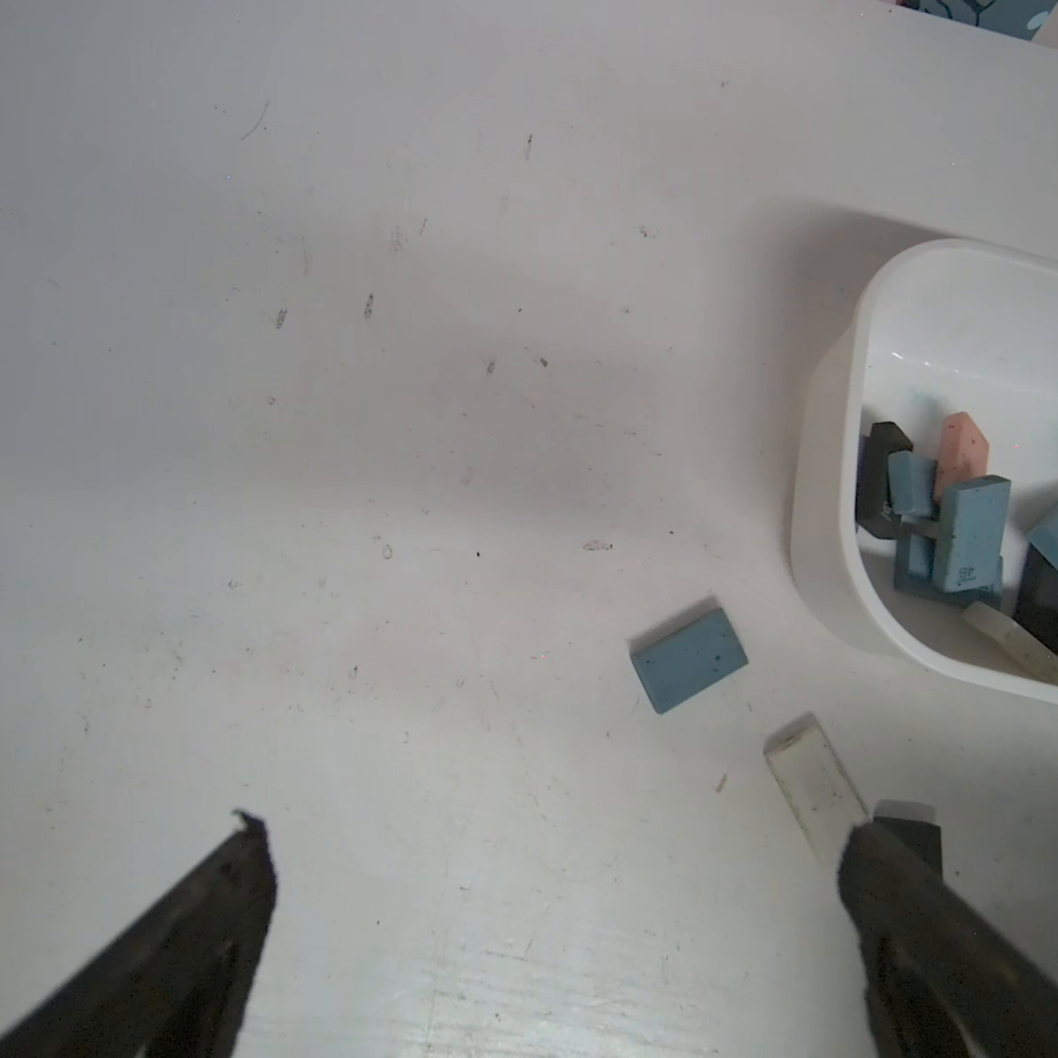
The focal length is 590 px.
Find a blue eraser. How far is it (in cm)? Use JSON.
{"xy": [688, 659], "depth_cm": 24.9}
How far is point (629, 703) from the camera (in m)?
0.252
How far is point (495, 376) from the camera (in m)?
0.278
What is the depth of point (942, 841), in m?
0.252
